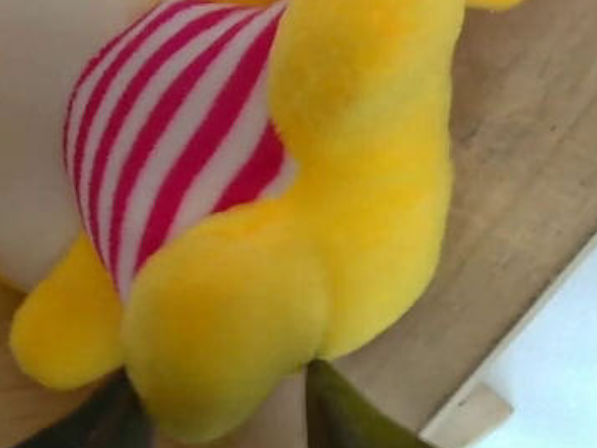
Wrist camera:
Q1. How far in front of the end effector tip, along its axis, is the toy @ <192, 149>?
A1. roughly 2.6 cm

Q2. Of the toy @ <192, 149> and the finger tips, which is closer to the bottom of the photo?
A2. the finger tips

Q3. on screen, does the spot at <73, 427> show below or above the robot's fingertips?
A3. below

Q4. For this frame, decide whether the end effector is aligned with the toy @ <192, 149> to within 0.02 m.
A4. no

